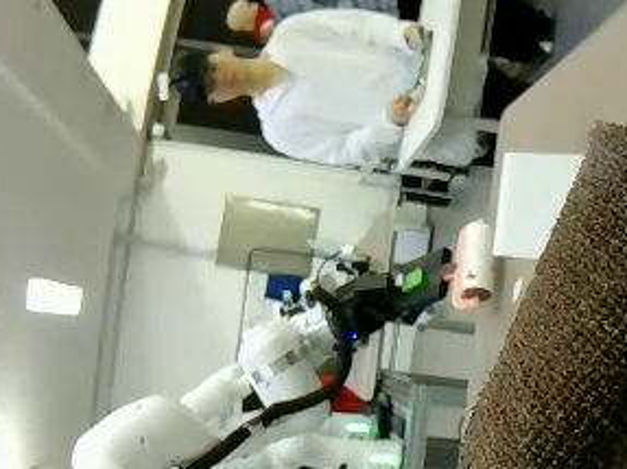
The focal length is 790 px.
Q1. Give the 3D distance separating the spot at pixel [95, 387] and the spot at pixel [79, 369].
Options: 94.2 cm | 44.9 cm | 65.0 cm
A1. 44.9 cm

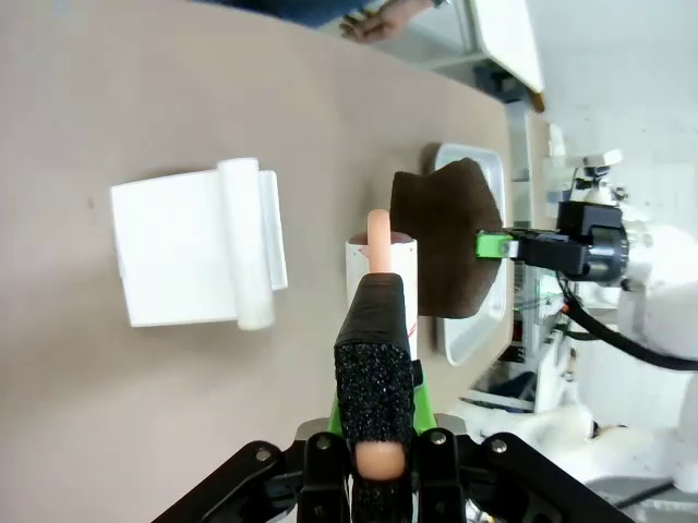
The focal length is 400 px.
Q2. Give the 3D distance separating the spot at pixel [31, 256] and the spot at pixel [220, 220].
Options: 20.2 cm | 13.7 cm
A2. 13.7 cm

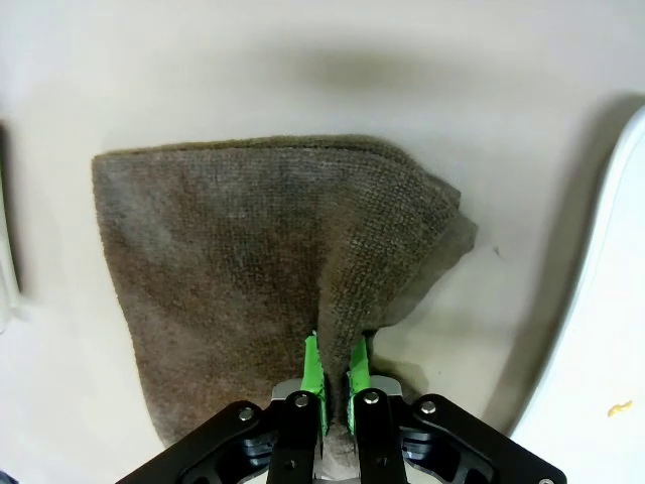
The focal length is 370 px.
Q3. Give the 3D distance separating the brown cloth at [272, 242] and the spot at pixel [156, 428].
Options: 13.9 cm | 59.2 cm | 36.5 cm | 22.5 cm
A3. 13.9 cm

